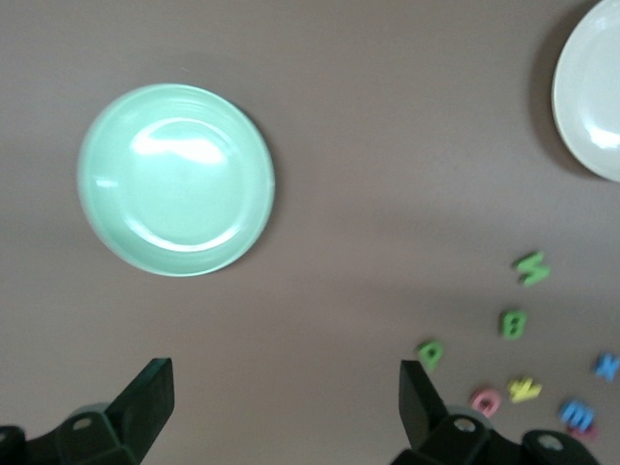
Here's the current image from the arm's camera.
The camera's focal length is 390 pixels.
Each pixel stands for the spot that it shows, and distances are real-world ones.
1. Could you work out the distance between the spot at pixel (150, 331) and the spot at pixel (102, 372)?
80 millimetres
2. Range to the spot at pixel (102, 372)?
459 millimetres
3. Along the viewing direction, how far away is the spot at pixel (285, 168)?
425 millimetres
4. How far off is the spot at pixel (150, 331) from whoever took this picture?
452 millimetres
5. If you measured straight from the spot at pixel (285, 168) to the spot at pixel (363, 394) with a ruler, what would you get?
289 millimetres
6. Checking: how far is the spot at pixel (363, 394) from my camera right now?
471 millimetres
